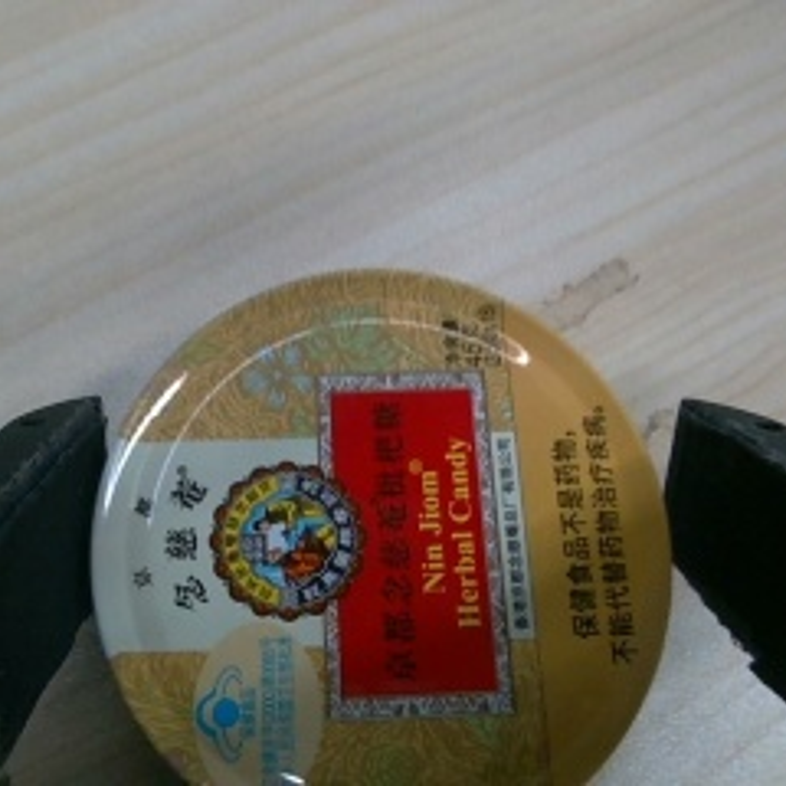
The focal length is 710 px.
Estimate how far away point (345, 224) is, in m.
0.12
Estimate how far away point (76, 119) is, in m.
0.13
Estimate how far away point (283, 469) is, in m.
0.09
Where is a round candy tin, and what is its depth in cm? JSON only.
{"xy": [384, 555], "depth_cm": 8.4}
